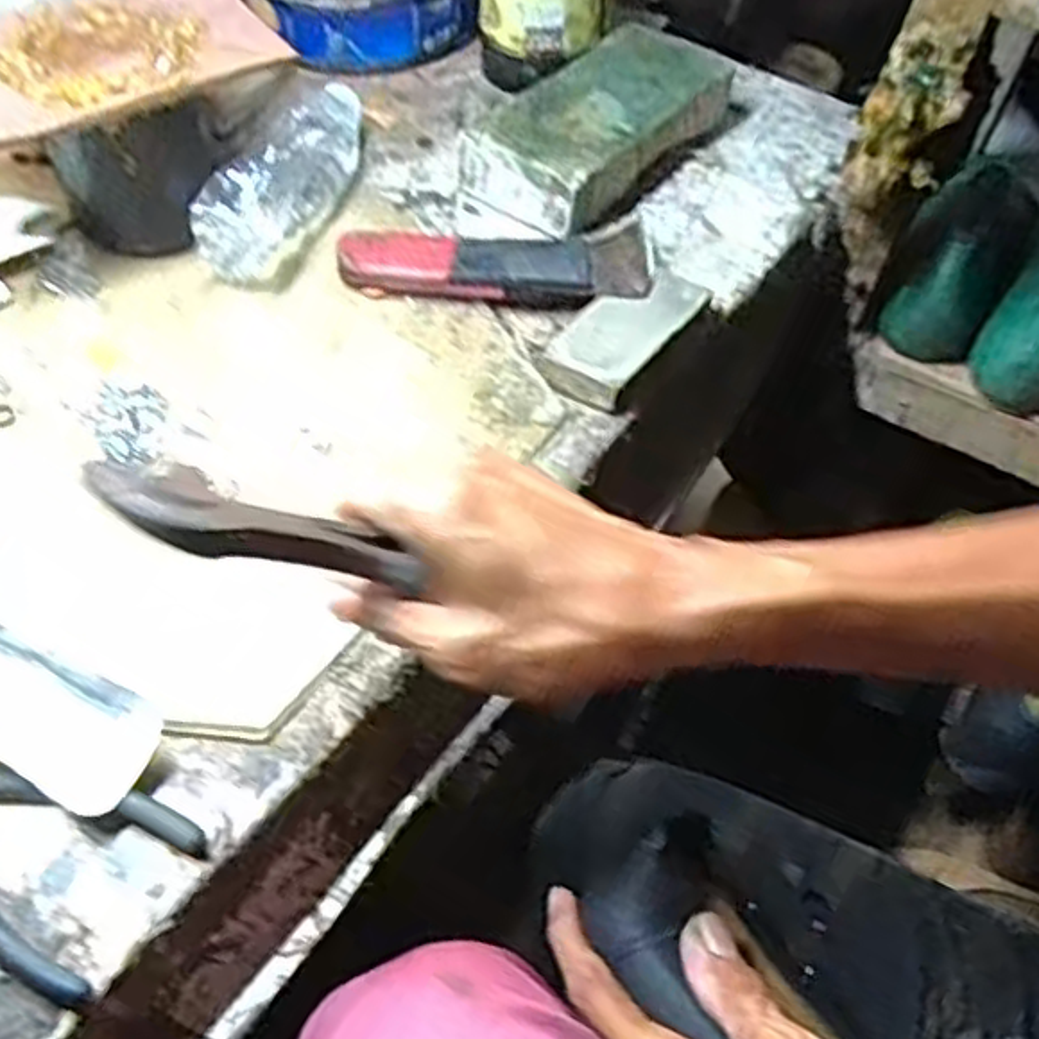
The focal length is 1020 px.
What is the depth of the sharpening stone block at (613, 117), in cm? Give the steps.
Endpoints: (458, 231), (725, 59)
Real size ~ 20.4 cm
Apparent size = sqrt((725 - 458)**2 + (231 - 59)**2) = 318 px
Depth = focal length * real size / apparent size = 1020 * 20.4 / 318 = 65.4 cm
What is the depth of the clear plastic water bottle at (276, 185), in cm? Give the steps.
Endpoints: (351, 87), (216, 278)
Real size ~ 14.3 cm
Apparent size = sqrt((351 - 216)**2 + (278 - 87)**2) = 234 px
Depth = focal length * real size / apparent size = 1020 * 14.3 / 234 = 62.3 cm
